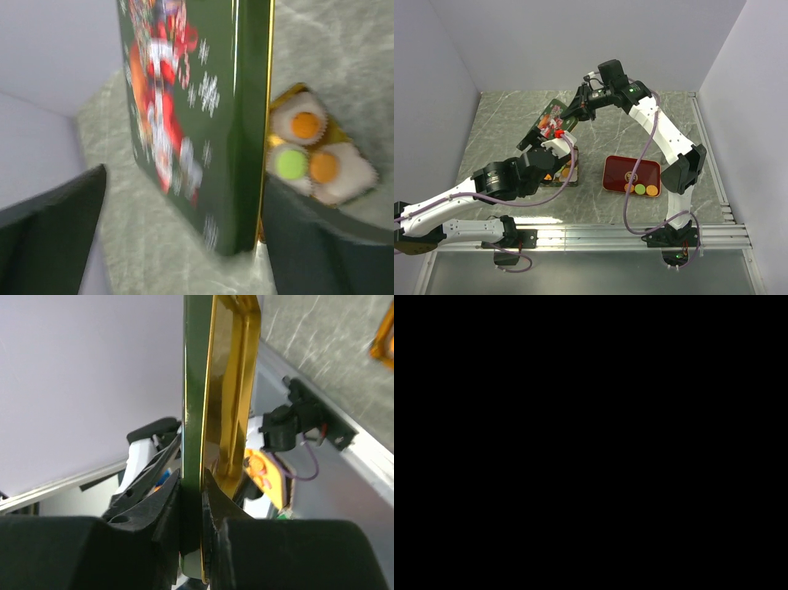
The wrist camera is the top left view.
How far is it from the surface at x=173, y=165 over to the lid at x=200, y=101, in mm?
About 57 mm
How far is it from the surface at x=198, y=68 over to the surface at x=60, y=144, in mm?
About 695 mm
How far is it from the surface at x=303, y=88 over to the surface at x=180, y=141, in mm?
About 310 mm
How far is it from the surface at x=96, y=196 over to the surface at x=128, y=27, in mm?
About 140 mm
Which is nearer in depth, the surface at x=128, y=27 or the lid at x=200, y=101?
The lid at x=200, y=101
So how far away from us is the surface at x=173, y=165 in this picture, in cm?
About 18.0 cm
